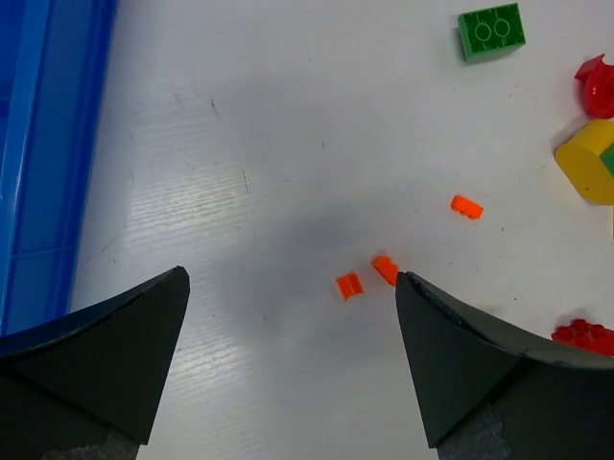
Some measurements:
Input: Is 7cm more than the distance from the fingertips to the blue bin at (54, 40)?
Output: no
Input: Is 38cm more than the distance from the fingertips to the small red lego at (591, 337)?
Output: yes
